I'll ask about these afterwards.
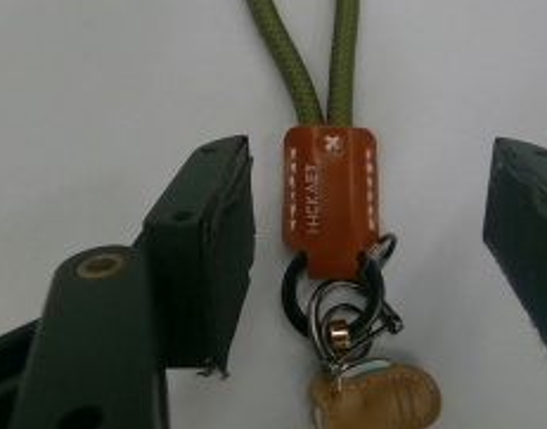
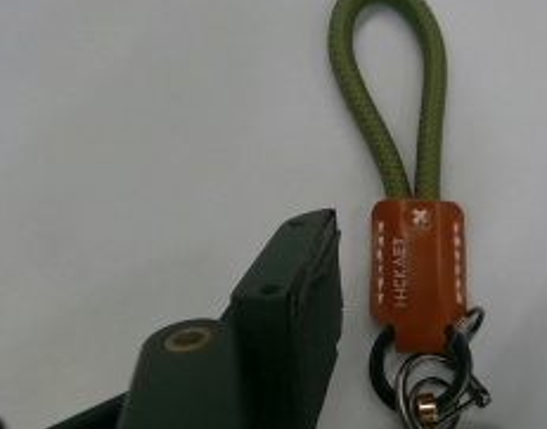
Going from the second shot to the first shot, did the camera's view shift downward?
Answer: Yes.
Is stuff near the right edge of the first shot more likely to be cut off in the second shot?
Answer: Yes.
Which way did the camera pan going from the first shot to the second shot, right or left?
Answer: Left.
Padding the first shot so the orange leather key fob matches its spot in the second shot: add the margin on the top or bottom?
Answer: Top.
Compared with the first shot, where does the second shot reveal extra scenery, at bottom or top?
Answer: Top.
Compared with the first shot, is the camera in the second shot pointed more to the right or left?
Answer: Left.
